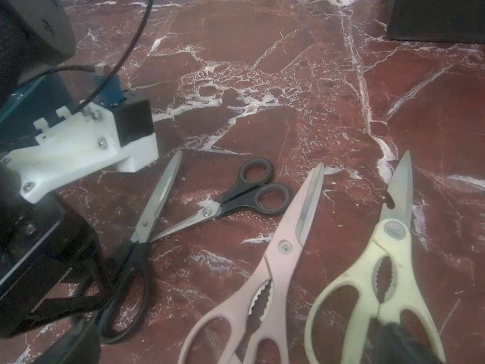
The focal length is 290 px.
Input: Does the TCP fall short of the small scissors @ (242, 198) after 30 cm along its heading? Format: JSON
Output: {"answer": false}
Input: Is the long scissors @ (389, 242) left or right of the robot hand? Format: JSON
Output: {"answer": "right"}
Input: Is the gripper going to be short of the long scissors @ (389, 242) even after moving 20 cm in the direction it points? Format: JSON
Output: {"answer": false}
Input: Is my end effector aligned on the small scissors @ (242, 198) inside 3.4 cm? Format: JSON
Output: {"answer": false}
